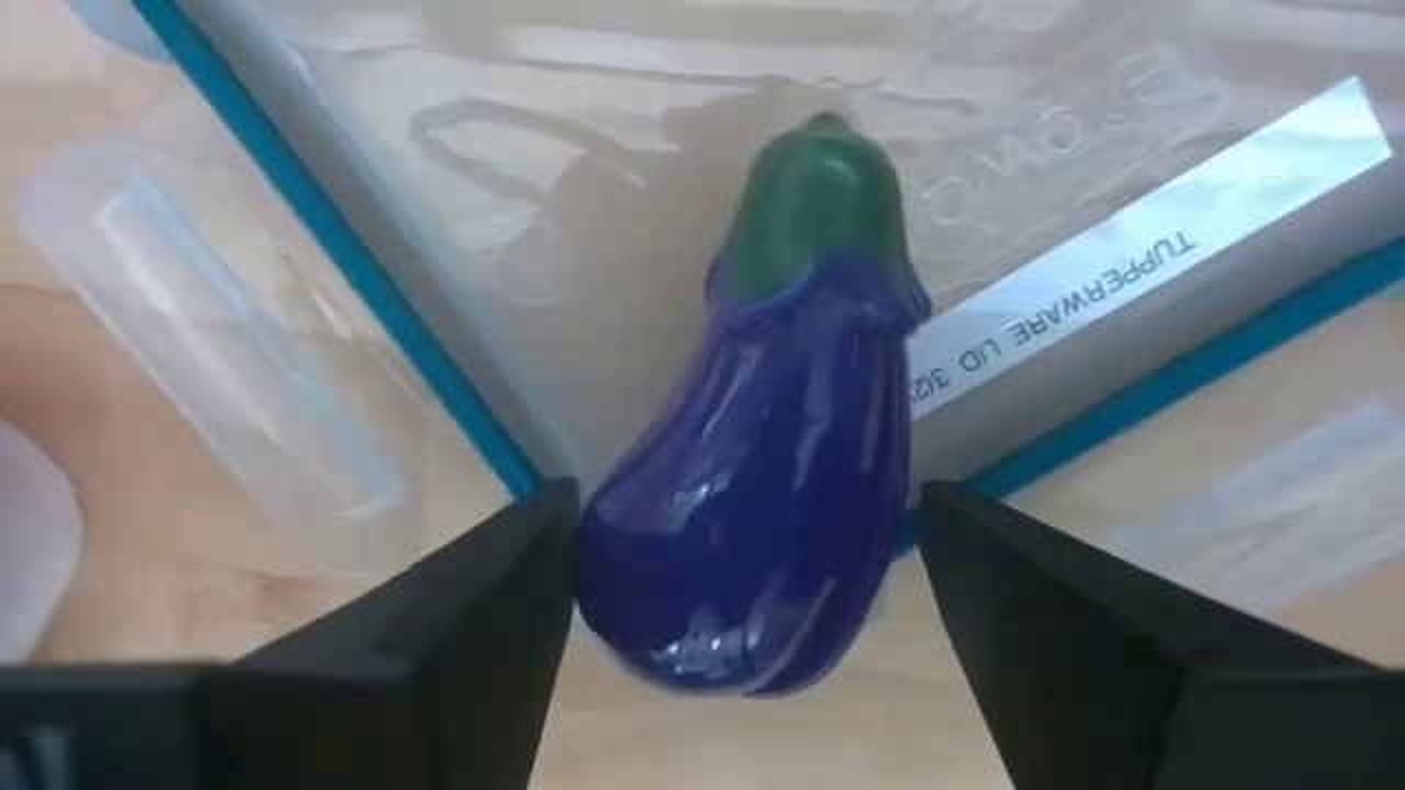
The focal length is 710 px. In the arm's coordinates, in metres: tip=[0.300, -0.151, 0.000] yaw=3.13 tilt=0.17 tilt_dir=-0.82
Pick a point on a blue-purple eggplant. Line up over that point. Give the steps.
Blue-purple eggplant: at (758, 505)
Spot straight below the gripper: (768, 511)
Offset right in the image ~ -0.001 m
Offset up in the image ~ 0.010 m
Image right, in the arm's axes = (cos(yaw), sin(yaw)) = (cos(3.13), sin(3.13)) = (-1.000, 0.012)
Image up, in the arm's axes = (-sin(yaw), cos(yaw)) = (-0.012, -1.000)
Move = offset right * image right + offset up * image up = -0.001 * (-1.000, 0.012) + 0.010 * (-0.012, -1.000) = (0.001, -0.010) m
Goal = tip + move = (0.300, -0.151) + (0.001, -0.010) = (0.301, -0.161) m
Length of the move = sqrt(0.001**2 + (-0.010)**2) = 0.010 m
Lined up to begin with (within 0.02 m)? 0.010 < 0.02, so yes
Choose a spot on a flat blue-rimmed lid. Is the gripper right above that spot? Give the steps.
Flat blue-rimmed lid: at (1142, 198)
Spot straight below the gripper: (768, 511)
Offset right in the image ~ 0.050 m
Offset up in the image ~ 0.047 m
Image right, in the arm's axes = (cos(yaw), sin(yaw)) = (cos(3.13), sin(3.13)) = (-1.000, 0.012)
Image up, in the arm's axes = (-sin(yaw), cos(yaw)) = (-0.012, -1.000)
Move = offset right * image right + offset up * image up = 0.050 * (-1.000, 0.012) + 0.047 * (-0.012, -1.000) = (-0.051, -0.046) m
Goal = tip + move = (0.300, -0.151) + (-0.051, -0.046) = (0.249, -0.197) m
Length of the move = sqrt((-0.051)**2 + (-0.046)**2) = 0.069 m
Lined up (within 0.02 m)? 0.069 >= 0.02, so no
